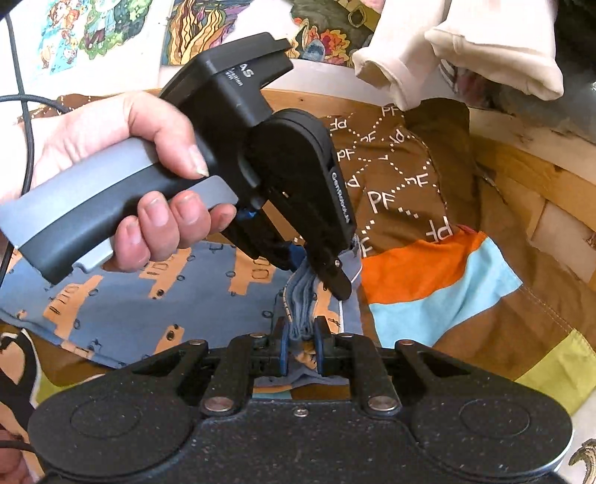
Query: depth of the blue patterned pants located at x=149, y=309
Result: Around 0.206 meters.
Query: depth of the spot at pixel x=232, y=392
Result: Around 0.060 meters.
Query: depth of the spot at pixel x=365, y=184
Result: Around 0.325 meters.
Query: depth of the spot at pixel x=288, y=437
Result: Around 0.046 meters.
